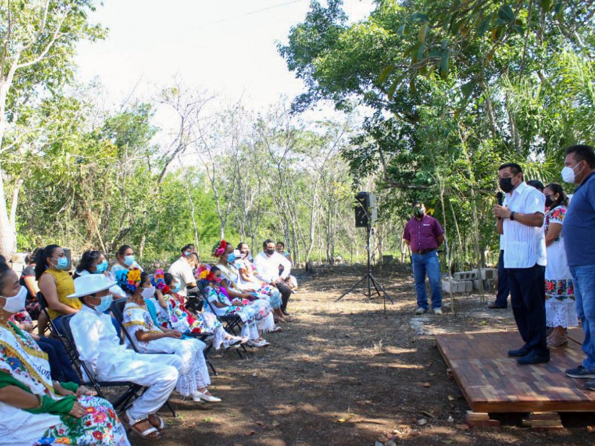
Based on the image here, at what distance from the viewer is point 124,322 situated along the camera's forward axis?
415 centimetres

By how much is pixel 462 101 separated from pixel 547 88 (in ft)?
25.8

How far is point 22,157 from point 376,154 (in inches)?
368

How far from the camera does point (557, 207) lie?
4.86 meters

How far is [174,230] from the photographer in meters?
21.5

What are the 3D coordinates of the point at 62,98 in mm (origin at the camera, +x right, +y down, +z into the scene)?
(-6040, -3211, 14187)

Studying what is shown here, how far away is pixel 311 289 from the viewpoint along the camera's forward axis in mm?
13454

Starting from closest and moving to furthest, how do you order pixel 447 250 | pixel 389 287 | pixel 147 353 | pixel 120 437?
pixel 120 437, pixel 147 353, pixel 447 250, pixel 389 287

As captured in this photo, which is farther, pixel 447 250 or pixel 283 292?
pixel 447 250

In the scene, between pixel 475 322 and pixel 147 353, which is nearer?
pixel 147 353

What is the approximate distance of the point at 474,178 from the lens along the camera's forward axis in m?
10.6

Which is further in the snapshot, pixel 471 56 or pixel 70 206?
pixel 70 206

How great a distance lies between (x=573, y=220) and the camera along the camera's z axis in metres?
3.72

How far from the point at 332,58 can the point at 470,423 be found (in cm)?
1186

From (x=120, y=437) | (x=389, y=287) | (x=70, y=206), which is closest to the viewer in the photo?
(x=120, y=437)

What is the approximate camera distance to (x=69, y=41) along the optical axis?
13645 millimetres

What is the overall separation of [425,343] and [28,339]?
463 centimetres

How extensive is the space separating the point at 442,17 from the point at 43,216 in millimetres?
17287

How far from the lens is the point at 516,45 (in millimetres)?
12436

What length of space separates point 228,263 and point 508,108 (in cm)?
641

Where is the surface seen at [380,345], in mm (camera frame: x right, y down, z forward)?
(930, 1382, 6313)

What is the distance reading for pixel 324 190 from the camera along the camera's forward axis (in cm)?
2073

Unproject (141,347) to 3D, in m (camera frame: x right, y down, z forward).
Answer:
(-1.19, 0.95, 4.22)
